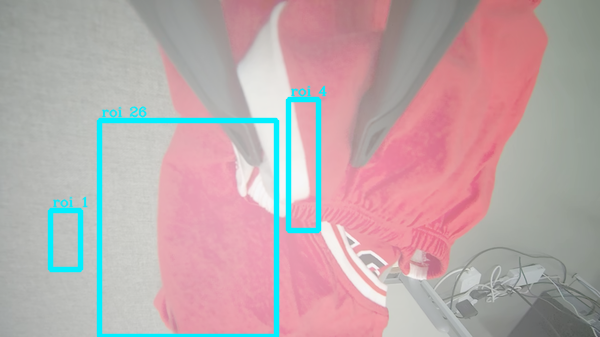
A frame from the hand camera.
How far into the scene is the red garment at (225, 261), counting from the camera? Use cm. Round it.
about 11 centimeters
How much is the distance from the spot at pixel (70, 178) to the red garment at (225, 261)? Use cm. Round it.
about 10 centimeters
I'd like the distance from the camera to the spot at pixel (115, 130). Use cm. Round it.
about 12 centimeters
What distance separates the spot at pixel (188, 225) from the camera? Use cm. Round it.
about 11 centimeters
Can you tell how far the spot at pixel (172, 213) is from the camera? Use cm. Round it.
about 11 centimeters
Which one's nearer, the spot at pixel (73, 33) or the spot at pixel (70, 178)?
the spot at pixel (73, 33)
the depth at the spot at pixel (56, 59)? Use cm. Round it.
about 10 centimeters
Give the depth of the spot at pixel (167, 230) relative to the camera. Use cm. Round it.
about 11 centimeters
